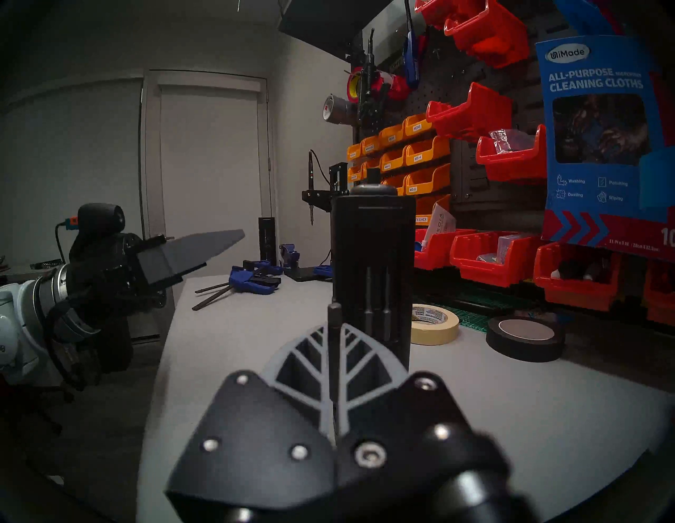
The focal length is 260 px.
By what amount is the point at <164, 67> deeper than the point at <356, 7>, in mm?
1108mm
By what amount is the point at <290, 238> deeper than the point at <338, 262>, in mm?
1964mm
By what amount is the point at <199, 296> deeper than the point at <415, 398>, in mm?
562mm
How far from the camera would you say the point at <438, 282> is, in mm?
664mm
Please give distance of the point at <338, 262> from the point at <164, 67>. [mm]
2738mm
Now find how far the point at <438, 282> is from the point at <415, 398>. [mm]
651mm
